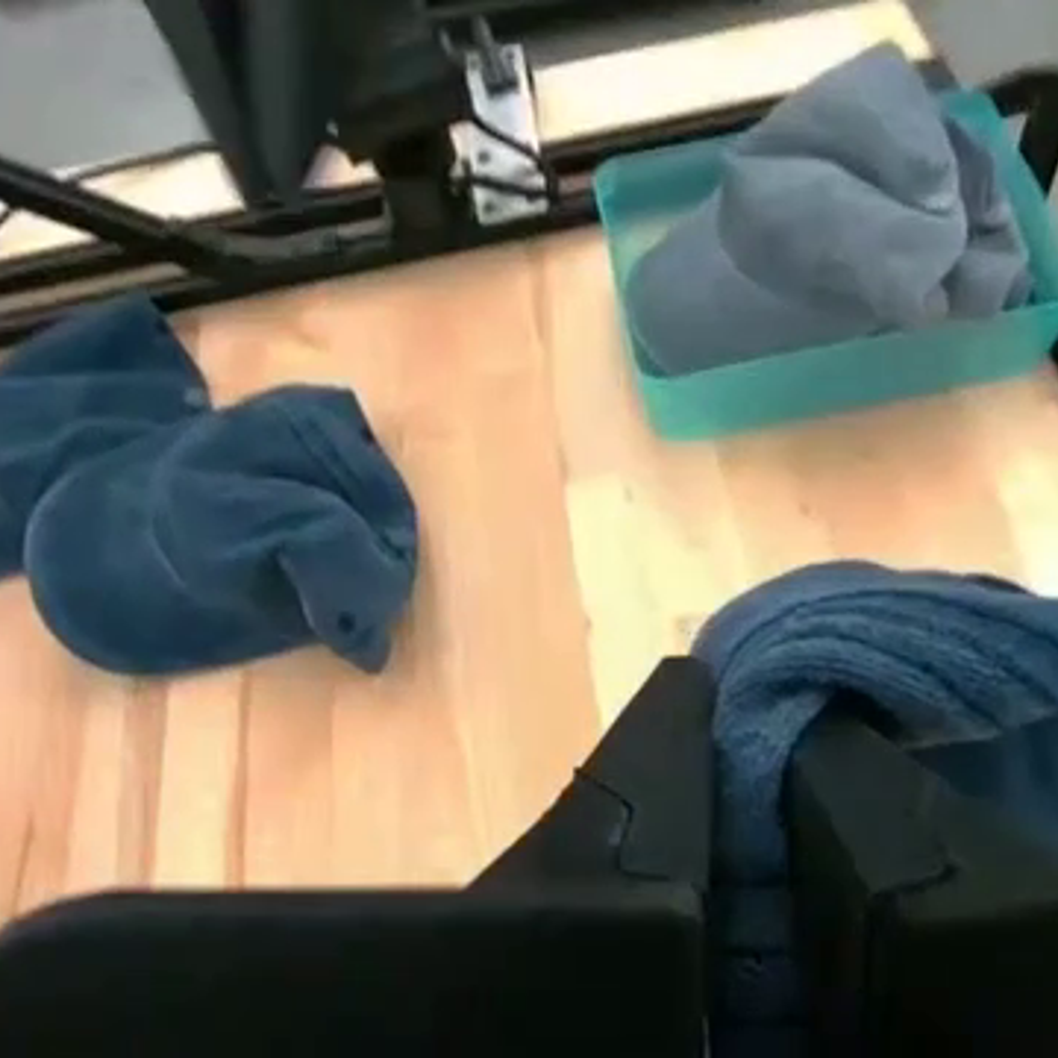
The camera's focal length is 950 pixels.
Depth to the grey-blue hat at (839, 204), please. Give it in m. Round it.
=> 0.46
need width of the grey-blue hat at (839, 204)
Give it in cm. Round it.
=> 18
